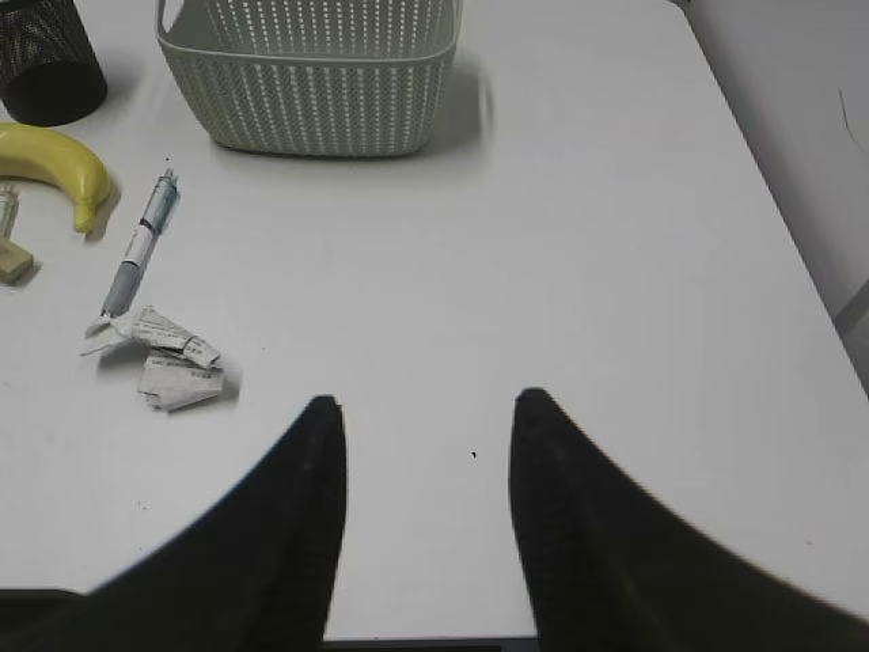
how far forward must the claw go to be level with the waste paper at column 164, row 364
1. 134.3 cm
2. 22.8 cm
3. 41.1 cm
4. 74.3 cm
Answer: 2.
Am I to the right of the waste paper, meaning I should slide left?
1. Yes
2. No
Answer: 1.
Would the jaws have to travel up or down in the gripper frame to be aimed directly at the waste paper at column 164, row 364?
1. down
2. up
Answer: 1.
